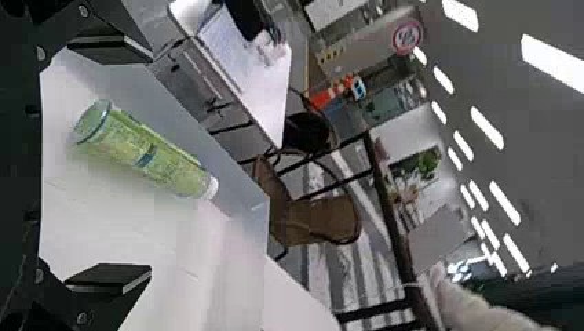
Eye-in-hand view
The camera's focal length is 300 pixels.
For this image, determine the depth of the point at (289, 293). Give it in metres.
Approximately 0.588 metres.

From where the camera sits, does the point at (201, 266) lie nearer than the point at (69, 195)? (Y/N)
N.

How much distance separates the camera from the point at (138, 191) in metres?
Approximately 0.362 metres.

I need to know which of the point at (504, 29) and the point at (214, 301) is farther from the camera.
The point at (504, 29).

